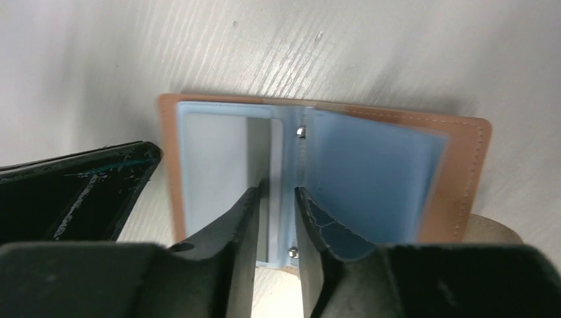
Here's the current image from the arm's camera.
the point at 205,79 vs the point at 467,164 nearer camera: point at 467,164
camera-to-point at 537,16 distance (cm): 10.9
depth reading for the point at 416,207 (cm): 10.8
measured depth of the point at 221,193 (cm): 15.6
